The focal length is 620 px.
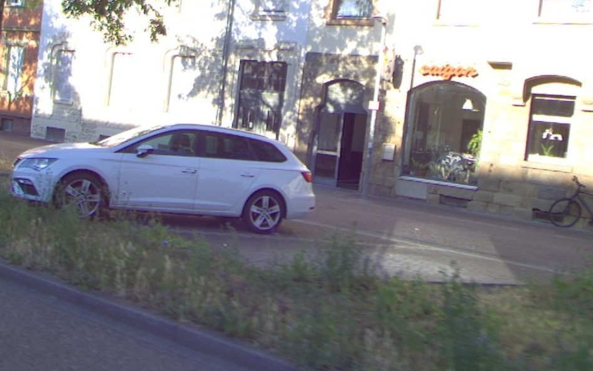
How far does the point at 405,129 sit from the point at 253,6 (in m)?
6.36

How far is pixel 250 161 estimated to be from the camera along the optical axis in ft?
29.7

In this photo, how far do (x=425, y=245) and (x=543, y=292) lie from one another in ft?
12.3

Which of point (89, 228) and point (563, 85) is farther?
point (563, 85)

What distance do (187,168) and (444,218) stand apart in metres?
7.61

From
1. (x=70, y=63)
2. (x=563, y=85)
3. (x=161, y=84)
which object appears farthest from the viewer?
(x=70, y=63)

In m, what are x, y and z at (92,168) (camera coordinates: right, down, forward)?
(-2.67, -0.21, 7.91)

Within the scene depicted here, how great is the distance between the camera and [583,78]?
575 inches

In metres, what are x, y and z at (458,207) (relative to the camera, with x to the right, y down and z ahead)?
(4.18, 0.53, 16.52)

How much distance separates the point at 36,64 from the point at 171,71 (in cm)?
706

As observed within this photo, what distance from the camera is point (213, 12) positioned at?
20.1 metres

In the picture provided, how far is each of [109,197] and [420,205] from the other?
10279 mm

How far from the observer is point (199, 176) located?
28.0 ft

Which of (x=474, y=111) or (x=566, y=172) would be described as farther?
(x=474, y=111)

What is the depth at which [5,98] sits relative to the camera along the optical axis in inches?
990

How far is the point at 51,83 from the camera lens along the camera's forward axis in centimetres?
2395

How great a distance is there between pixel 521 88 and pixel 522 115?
2.42 ft

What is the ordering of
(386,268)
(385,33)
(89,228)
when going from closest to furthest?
(89,228), (386,268), (385,33)

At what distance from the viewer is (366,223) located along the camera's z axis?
12.3 m

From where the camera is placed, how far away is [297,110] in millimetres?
18811

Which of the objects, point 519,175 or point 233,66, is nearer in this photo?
point 519,175

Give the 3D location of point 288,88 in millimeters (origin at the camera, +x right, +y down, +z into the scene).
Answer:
(-255, -2859, 18906)

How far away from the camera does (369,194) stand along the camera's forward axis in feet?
58.3
